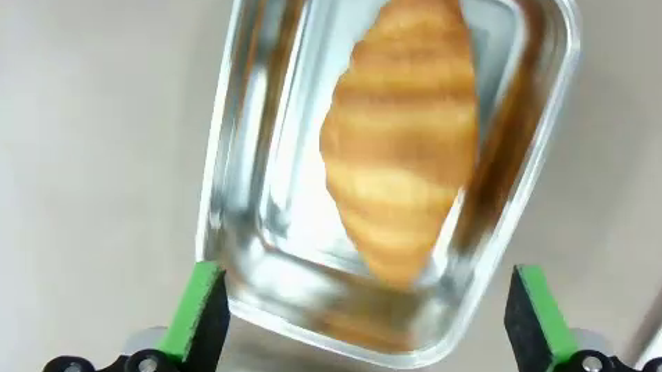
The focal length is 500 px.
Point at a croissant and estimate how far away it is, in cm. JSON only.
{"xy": [401, 139], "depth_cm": 19.6}
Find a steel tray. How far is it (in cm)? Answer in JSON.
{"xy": [238, 132], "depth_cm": 22.1}
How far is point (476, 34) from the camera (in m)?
0.222
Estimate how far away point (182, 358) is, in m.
0.092
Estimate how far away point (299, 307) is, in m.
0.237
